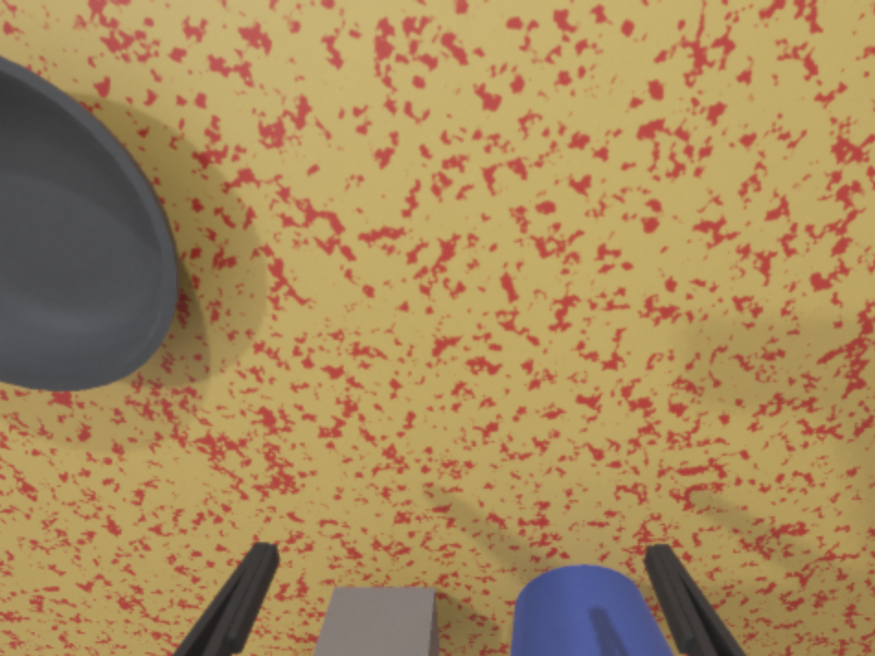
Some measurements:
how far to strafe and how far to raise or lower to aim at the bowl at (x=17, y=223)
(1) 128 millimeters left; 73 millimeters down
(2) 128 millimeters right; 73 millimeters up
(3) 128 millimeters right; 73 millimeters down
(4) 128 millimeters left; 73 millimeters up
4
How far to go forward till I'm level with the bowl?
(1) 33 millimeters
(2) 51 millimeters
2
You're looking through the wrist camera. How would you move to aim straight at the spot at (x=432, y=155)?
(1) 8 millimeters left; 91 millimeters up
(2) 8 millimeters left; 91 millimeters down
1
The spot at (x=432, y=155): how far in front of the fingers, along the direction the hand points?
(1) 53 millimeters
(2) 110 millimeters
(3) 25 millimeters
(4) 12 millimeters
1
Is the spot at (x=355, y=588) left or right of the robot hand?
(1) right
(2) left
2
